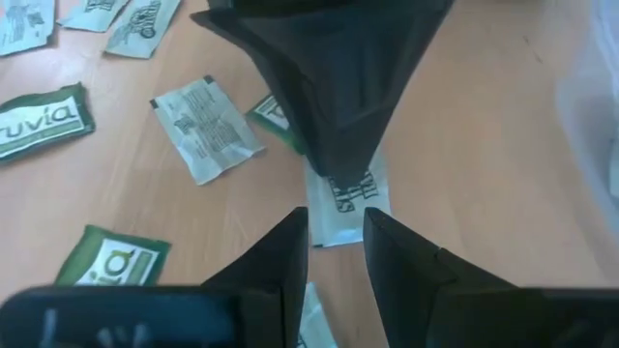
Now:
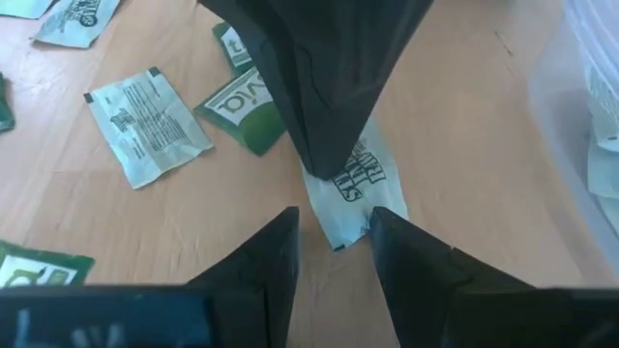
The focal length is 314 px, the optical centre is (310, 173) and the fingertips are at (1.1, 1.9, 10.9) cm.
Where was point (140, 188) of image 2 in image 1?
[204, 185]
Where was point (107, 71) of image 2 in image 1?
[167, 79]
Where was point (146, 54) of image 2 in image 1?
[199, 63]
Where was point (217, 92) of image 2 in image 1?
[265, 99]
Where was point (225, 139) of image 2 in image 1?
[275, 142]
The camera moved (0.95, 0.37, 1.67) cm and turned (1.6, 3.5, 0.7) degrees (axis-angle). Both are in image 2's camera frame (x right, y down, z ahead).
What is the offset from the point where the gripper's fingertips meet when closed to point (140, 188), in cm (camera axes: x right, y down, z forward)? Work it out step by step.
Same point in image 1: (204, 185)
Lens distortion: small
Without the rotation = (204, 185) rotated by (-1.6, -3.5, -0.7) degrees = (182, 196)
Parallax in x = 182 - 140 = 42 px
Pixels from centre = 182 - 310 = -128 px
Depth = (focal length * move right - pixels from centre * move ahead) / parallax = (314 * 0.95 - (-128) * 1.67) / 42 = (298.3 - (-213.76)) / 42 = 512.06 / 42 = 12.2 cm
Right of the camera = (x - centre x) * depth / focal length = (140 - 310) * 12.2 / 314 = -6.6 cm
Down from the camera = (y - centre y) * depth / focal length = (188 - 173) * 12.2 / 314 = 0.6 cm
Offset = (right, down, depth) - fingertips = (-6.6, 0.6, 12.2) - (1.1, 1.9, 10.9) = (-7.7, -1.3, 1.3) cm
Would the fingertips close on that exact spot? no
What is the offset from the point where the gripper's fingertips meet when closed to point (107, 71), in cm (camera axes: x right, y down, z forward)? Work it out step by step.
Same point in image 1: (167, 79)
Lens distortion: small
Without the rotation = (167, 79) rotated by (-1.6, -3.5, -0.7) degrees = (143, 88)
Parallax in x = 143 - 107 = 36 px
Pixels from centre = 143 - 310 = -167 px
Depth = (focal length * move right - pixels from centre * move ahead) / parallax = (314 * 0.95 - (-167) * 1.67) / 36 = (298.3 - (-278.89)) / 36 = 577.19 / 36 = 16.0 cm
Right of the camera = (x - centre x) * depth / focal length = (107 - 310) * 16.0 / 314 = -10.3 cm
Down from the camera = (y - centre y) * depth / focal length = (71 - 173) * 16.0 / 314 = -5.2 cm
Offset = (right, down, depth) - fingertips = (-10.3, -5.2, 16.0) - (1.1, 1.9, 10.9) = (-11.4, -7.1, 5.1) cm
Would the fingertips close on that exact spot? no
